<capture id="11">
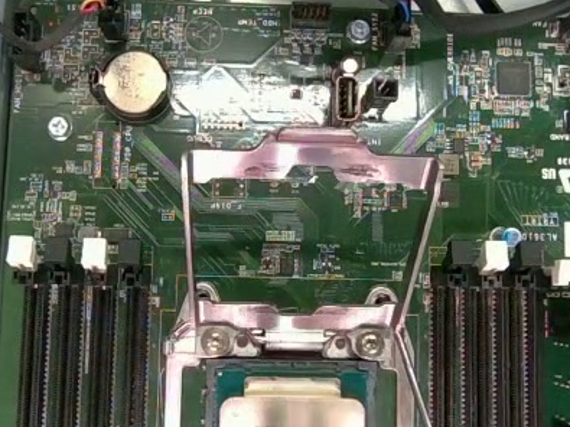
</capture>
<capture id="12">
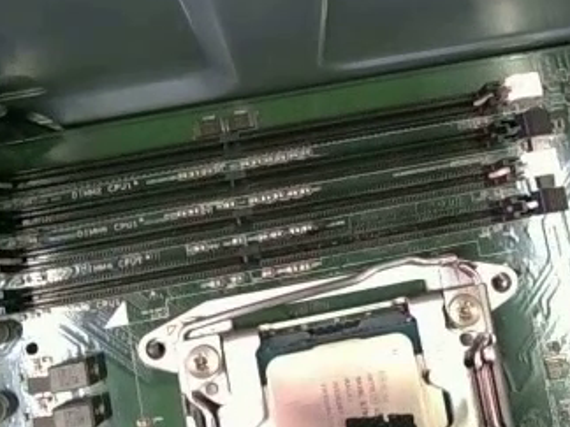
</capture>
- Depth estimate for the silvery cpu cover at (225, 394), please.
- around 18.5 cm
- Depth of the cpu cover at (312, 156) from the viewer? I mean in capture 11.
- around 13.0 cm
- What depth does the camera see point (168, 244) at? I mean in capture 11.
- around 17.7 cm
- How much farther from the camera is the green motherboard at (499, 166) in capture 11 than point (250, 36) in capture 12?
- 3.5 cm
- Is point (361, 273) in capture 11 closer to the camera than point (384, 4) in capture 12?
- no
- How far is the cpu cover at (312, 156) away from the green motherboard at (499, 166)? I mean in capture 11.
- around 8.6 cm
